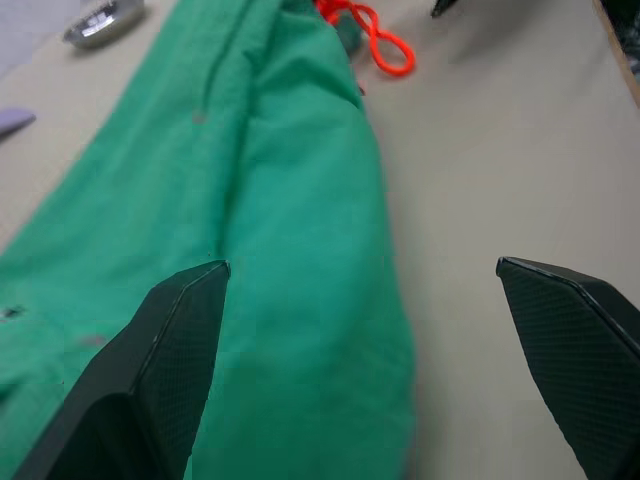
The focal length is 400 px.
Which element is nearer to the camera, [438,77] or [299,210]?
[299,210]

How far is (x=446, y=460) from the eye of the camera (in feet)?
0.35

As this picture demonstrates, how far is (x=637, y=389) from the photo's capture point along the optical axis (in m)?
0.06

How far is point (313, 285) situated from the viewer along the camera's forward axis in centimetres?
12.5

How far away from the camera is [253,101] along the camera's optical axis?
21.8cm

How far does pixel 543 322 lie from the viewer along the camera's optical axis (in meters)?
0.08

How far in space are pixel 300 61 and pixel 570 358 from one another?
0.21 metres

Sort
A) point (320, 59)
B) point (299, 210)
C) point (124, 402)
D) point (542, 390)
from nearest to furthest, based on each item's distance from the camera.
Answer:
1. point (124, 402)
2. point (542, 390)
3. point (299, 210)
4. point (320, 59)

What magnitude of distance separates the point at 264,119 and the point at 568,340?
0.552 feet

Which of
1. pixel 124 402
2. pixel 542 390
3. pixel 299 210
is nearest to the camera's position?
pixel 124 402

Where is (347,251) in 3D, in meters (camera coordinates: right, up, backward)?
(0.010, -0.005, -0.142)

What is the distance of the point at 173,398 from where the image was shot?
6.6 cm

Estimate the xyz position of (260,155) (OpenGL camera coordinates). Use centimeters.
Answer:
(-2.8, 3.9, -18.6)

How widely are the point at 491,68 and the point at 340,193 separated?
0.15 metres

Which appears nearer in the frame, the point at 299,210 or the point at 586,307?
the point at 586,307

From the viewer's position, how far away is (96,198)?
262 mm

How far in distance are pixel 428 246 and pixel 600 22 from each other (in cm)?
19.6

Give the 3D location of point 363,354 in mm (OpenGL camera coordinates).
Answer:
(13, -35, -117)

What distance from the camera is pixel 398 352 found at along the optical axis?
128mm

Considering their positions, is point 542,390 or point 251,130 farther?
point 251,130

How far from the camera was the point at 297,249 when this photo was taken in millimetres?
137

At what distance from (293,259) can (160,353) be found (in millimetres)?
74

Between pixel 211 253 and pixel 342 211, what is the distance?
0.06m
